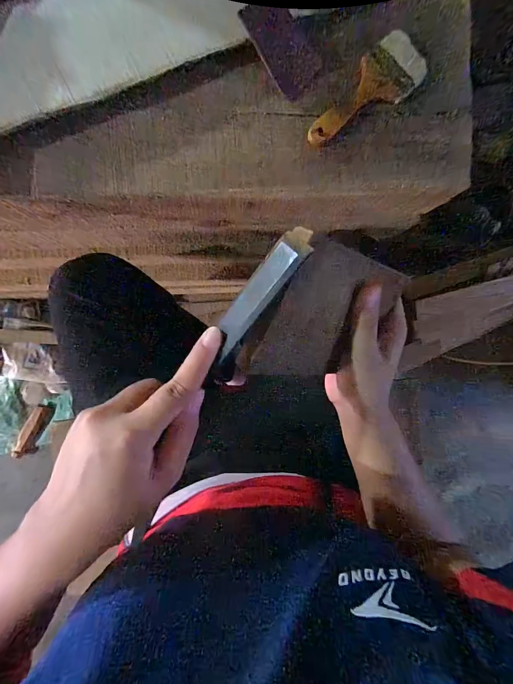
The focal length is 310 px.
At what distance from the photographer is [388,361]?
275 millimetres

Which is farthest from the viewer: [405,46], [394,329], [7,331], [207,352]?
[7,331]

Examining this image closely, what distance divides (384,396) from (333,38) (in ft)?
1.494

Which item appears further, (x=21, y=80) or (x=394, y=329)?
(x=21, y=80)

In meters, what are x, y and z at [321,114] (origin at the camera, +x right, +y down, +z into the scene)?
(0.084, -0.293, 0.405)

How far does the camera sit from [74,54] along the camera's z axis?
13.84 inches

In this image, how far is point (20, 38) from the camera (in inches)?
13.59

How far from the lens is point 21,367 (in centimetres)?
94.6

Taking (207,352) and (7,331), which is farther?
(7,331)

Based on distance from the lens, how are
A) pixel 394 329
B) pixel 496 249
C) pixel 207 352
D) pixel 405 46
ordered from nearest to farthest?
pixel 207 352 < pixel 394 329 < pixel 496 249 < pixel 405 46

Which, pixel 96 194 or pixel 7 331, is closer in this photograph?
pixel 96 194

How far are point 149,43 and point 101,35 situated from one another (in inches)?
2.06

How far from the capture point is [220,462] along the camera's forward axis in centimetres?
34.9

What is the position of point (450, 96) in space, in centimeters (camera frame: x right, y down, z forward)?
(25.4, -32.1, 41.1)

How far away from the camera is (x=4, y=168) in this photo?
37.1 cm

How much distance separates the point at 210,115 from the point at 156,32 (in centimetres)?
9.9

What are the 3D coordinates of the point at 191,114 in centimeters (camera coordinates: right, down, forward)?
(-8.2, -28.8, 39.7)

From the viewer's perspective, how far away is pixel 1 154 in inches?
14.25

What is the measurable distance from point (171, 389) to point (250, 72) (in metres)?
0.423

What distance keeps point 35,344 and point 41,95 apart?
0.780 meters

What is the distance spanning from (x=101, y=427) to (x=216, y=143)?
38.3 cm

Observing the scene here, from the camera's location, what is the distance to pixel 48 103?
0.356m

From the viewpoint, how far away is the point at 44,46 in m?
0.347
